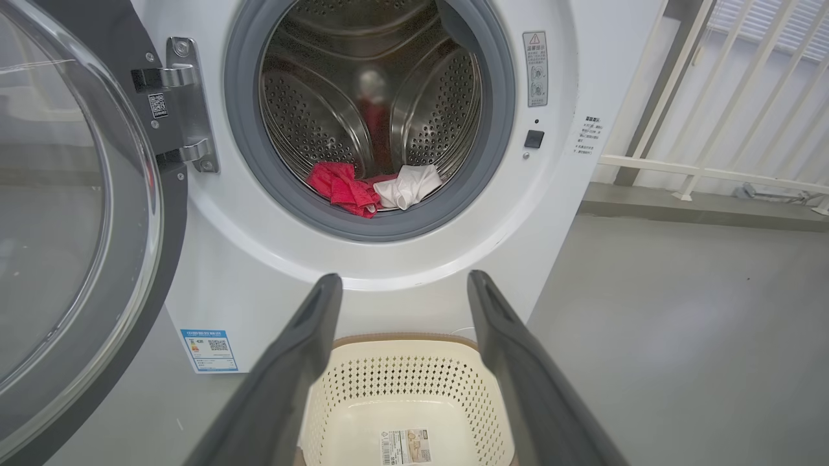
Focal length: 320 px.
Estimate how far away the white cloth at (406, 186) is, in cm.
53.0
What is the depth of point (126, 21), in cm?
23.9
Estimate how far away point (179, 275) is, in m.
0.45
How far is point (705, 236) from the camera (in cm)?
122.3
